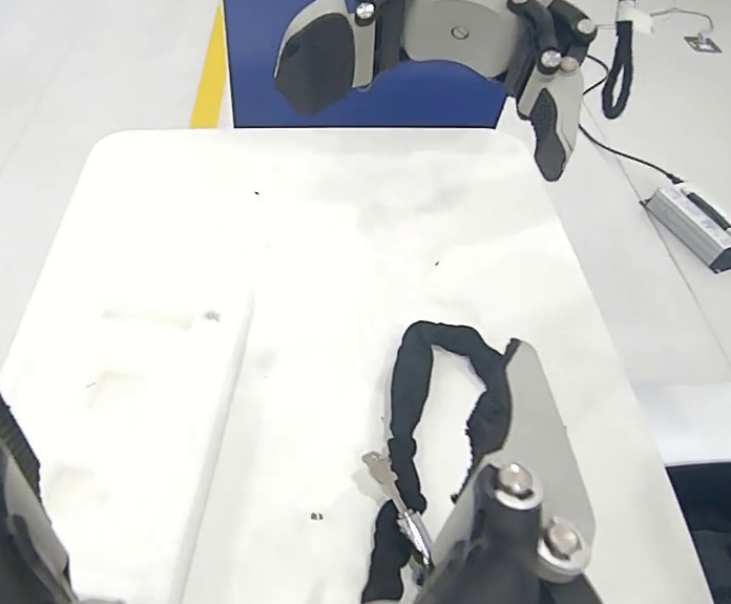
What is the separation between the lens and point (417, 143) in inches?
28.36

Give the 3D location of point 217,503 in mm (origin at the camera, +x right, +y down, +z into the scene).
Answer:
(-117, 165, 391)

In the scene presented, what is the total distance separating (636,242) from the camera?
5.219 feet

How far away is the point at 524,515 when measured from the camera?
84 mm

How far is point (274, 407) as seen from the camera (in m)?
0.454

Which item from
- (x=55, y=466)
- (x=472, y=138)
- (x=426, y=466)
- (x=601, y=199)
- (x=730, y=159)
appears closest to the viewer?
(x=55, y=466)

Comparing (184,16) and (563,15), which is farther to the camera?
(184,16)

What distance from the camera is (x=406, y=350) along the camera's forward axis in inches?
19.36

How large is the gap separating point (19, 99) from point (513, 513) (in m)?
2.258

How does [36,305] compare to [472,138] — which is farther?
[472,138]

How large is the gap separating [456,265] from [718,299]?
120.4 cm

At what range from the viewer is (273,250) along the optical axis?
22.60 inches

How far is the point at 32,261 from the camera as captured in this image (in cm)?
125.7

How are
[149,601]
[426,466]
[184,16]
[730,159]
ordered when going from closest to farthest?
[149,601] < [426,466] < [730,159] < [184,16]

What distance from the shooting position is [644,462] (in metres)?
0.469

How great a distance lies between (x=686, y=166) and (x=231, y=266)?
177.7 centimetres

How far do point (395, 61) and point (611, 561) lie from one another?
0.388 meters

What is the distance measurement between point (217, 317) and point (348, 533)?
22.3 cm

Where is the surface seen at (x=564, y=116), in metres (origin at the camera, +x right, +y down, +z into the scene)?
(0.084, -0.079, 0.239)

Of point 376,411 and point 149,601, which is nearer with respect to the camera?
point 149,601

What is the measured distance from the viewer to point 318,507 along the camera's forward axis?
402mm

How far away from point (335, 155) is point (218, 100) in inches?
53.08

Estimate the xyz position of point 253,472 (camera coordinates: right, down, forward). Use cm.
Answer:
(-9.2, 14.4, 41.2)
